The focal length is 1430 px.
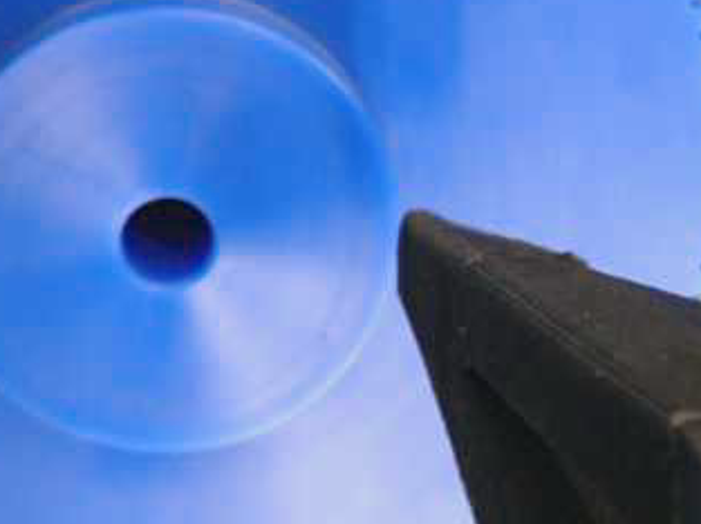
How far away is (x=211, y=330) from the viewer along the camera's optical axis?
0.191 meters

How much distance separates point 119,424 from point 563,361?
9.0cm

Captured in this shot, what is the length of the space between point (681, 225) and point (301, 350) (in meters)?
0.058

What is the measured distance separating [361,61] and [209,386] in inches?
1.91

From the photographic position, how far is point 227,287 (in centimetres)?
19.0

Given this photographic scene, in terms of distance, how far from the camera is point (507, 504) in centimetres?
13.8

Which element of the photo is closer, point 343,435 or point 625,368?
point 625,368

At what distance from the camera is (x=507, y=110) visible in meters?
0.199

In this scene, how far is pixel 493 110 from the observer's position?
198 mm

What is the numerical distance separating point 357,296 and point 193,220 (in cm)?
2.4

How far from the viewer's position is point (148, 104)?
0.598 ft

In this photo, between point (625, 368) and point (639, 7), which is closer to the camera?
point (625, 368)

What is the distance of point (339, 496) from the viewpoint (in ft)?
0.686

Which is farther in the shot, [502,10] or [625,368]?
[502,10]

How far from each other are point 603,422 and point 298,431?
9.9 cm

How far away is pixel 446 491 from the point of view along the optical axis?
0.695 ft

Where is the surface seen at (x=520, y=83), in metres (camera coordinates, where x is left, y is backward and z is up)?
(-0.023, -0.198, 0.024)

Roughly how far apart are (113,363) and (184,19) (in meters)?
0.047

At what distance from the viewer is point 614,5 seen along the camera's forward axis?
196 millimetres

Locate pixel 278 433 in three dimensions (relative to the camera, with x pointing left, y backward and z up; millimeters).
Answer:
(10, -204, -24)

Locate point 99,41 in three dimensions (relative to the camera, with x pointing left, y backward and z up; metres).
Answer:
(0.032, -0.179, 0.028)
